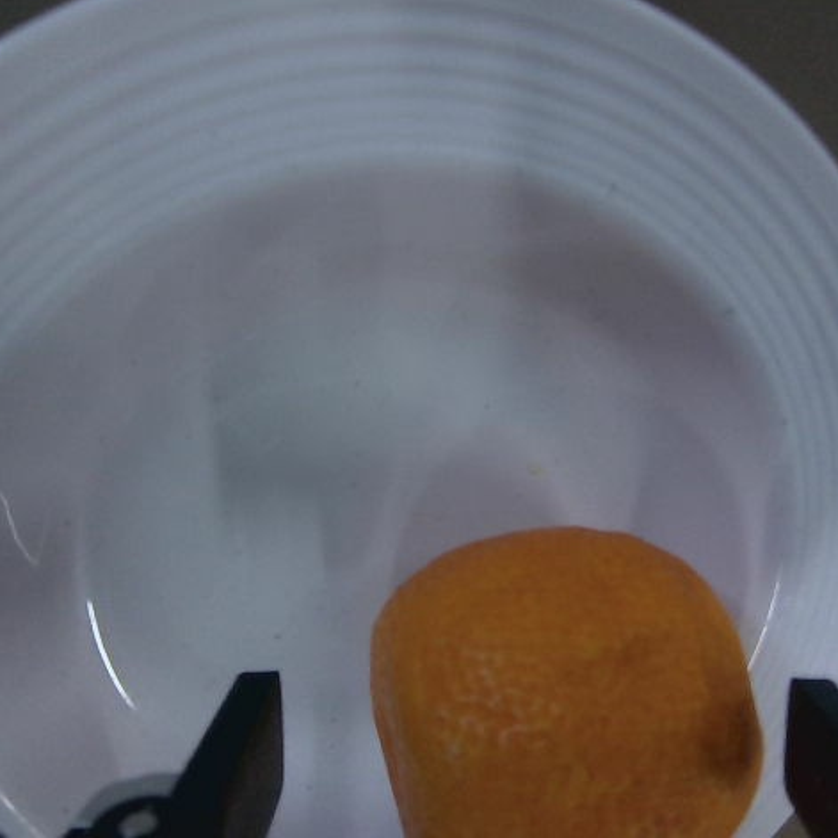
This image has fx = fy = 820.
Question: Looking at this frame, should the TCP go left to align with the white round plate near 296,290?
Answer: yes

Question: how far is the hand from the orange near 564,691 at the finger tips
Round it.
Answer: The gap is 3 centimeters.

